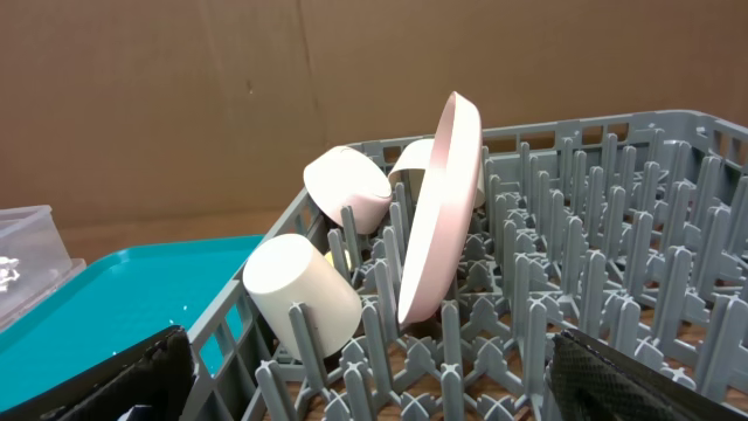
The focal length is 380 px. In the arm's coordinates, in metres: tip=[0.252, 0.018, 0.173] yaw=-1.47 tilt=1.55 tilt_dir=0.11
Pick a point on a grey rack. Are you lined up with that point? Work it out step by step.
Grey rack: pixel (609, 234)
Spot straight below the gripper: below the image
Offset right in the image ~ 0.211 m
Offset up in the image ~ 0.251 m
Image right, in the arm's axes = (cos(yaw), sin(yaw)) = (cos(-1.47), sin(-1.47)) = (0.101, -0.995)
Image up, in the arm's axes = (-sin(yaw), cos(yaw)) = (0.995, 0.101)
Move = offset right * image right + offset up * image up = 0.211 * (0.101, -0.995) + 0.251 * (0.995, 0.101) = (0.271, -0.185) m
New position = tip + move = (0.252, 0.018) + (0.271, -0.185) = (0.523, -0.167) m
Distance to move = sqrt(0.271**2 + (-0.185)**2) = 0.328 m
Lined up (within 0.02 m)? 0.328 >= 0.02, so no
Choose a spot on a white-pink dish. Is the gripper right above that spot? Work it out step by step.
White-pink dish: pixel (450, 179)
Spot straight below the gripper: below the image
Offset right in the image ~ 0.042 m
Offset up in the image ~ 0.130 m
Image right, in the arm's axes = (cos(yaw), sin(yaw)) = (cos(-1.47), sin(-1.47)) = (0.101, -0.995)
Image up, in the arm's axes = (-sin(yaw), cos(yaw)) = (0.995, 0.101)
Move = offset right * image right + offset up * image up = 0.042 * (0.101, -0.995) + 0.130 * (0.995, 0.101) = (0.134, -0.029) m
New position = tip + move = (0.252, 0.018) + (0.134, -0.029) = (0.386, -0.011) m
Distance to move = sqrt(0.134**2 + (-0.029)**2) = 0.137 m
Lined up (within 0.02 m)? 0.137 >= 0.02, so no
